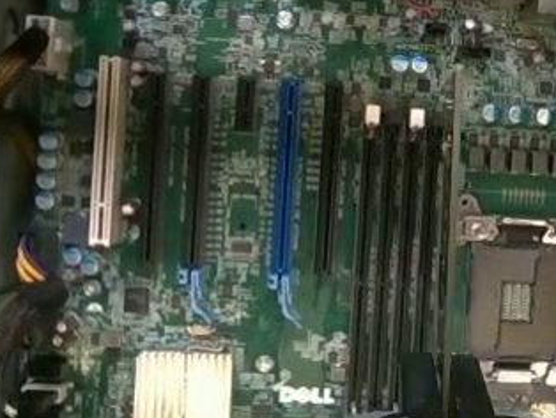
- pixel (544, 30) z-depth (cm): 32.2
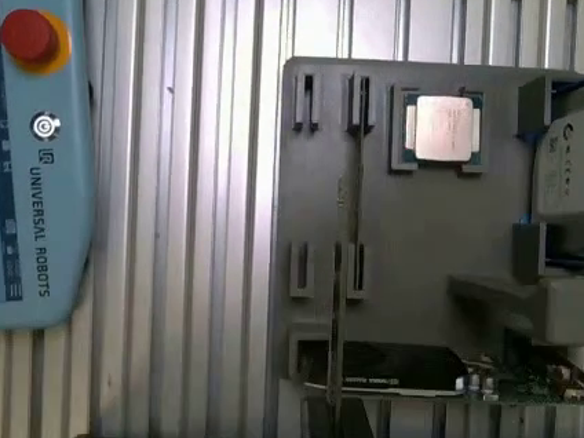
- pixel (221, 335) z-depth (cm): 36.8
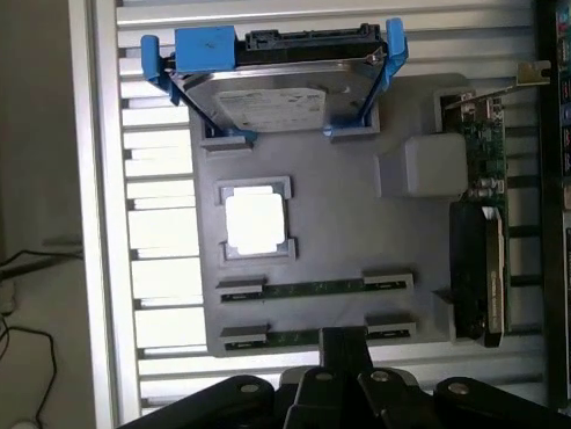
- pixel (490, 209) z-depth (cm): 27.8
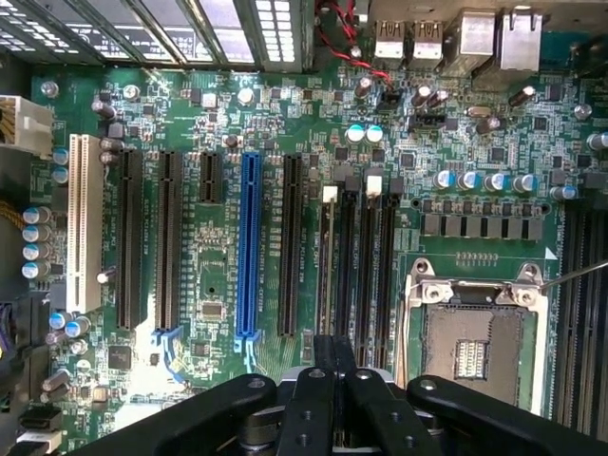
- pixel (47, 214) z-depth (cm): 19.0
